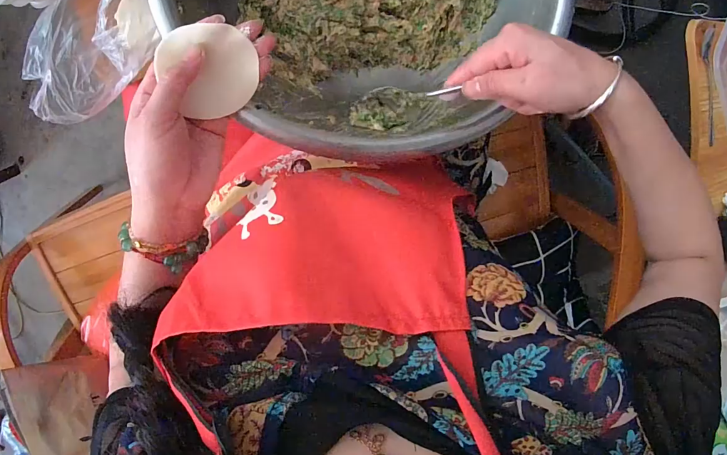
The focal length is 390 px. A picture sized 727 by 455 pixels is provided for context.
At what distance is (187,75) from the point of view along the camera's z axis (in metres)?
0.213

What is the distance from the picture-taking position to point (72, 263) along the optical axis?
2.100ft

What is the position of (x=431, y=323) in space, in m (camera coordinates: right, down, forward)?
(0.037, 0.051, 0.200)

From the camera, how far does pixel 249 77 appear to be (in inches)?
9.65

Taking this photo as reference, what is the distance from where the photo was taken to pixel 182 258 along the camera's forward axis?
26.6 cm

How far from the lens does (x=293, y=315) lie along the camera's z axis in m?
0.178

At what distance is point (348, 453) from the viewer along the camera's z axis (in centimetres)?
16.5

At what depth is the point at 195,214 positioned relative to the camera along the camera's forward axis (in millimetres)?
264

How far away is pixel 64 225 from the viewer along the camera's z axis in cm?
55.8

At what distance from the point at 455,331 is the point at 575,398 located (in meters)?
0.080

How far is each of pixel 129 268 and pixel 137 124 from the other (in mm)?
123

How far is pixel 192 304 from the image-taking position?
194 millimetres

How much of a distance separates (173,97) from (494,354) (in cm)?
24.1

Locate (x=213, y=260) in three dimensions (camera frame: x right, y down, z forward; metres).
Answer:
(-0.094, 0.021, 0.230)

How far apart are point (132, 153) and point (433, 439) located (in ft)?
0.799

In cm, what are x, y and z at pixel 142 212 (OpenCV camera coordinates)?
(-15.0, -1.0, 23.2)
